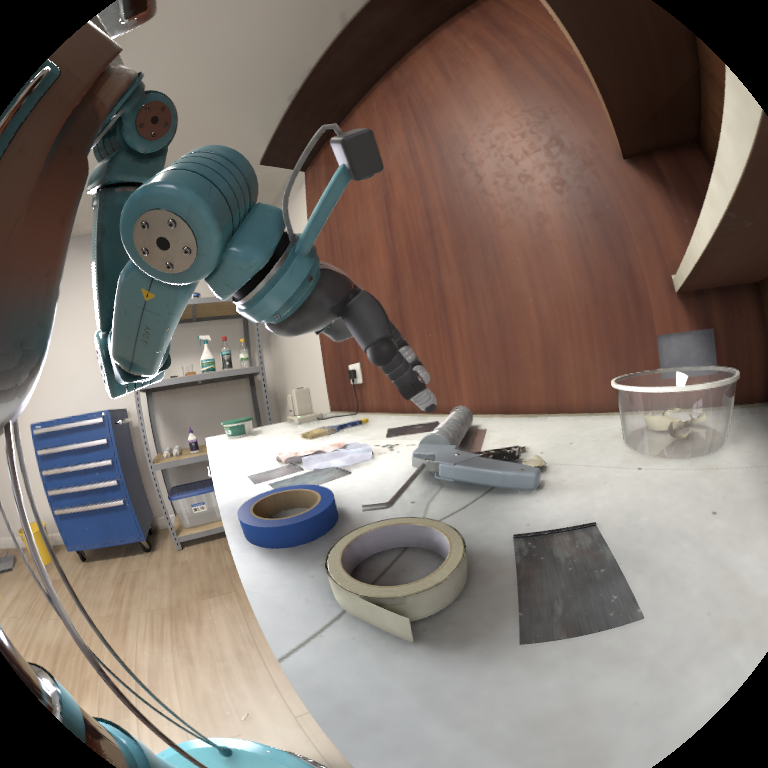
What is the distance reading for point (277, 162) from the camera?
122.9 cm

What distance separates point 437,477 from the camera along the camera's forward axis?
12.86 inches

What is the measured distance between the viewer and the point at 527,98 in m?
0.389

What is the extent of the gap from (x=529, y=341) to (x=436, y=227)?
1.419 ft

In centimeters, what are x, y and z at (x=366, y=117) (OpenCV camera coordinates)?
(-7.9, -120.2, 86.8)

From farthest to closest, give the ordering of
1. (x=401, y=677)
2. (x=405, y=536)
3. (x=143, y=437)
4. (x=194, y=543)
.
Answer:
1. (x=194, y=543)
2. (x=143, y=437)
3. (x=405, y=536)
4. (x=401, y=677)

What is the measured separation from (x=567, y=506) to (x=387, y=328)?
0.231 metres

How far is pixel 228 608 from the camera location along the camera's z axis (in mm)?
835

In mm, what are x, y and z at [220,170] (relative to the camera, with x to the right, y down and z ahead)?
(-83, -108, 97)

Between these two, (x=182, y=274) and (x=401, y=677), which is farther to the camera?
(x=182, y=274)

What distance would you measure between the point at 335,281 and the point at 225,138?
1.923 metres

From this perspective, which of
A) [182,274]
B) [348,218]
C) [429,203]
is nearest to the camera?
[182,274]

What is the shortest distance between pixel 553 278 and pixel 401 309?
1.668 ft

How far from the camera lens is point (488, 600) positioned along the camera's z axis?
0.430ft

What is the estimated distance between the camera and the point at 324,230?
1.252 m

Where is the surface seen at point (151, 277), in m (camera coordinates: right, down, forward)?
(-0.137, -0.063, 0.118)

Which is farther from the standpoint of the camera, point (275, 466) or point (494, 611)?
point (275, 466)

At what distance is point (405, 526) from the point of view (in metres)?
0.211

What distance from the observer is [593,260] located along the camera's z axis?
42.7 centimetres

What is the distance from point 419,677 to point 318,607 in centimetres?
8.8

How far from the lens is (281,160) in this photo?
48.08 inches

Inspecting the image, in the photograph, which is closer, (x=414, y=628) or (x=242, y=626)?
(x=414, y=628)

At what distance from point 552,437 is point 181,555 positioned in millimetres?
2004
